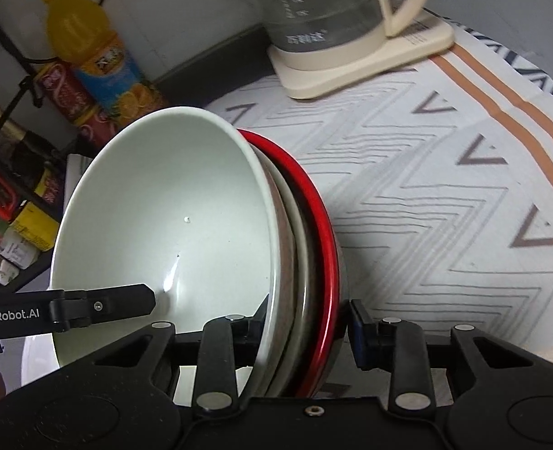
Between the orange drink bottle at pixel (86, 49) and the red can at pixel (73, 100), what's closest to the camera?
the orange drink bottle

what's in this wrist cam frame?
A black gripper is up against a set of nested bowls or plates tipped on their side on a patterned cloth, with a drink bottle, cans and a jug-like item behind.

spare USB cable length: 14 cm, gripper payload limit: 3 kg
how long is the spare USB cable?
The spare USB cable is 14 cm long.

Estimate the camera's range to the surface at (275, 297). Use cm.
9.2 cm

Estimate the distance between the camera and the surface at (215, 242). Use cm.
18.1 cm

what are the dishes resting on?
They're on a light cloth printed with zigzag lines and brown stripes.

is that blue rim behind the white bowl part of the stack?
The rim is red, not blue.

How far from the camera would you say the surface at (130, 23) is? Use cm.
40.6 cm

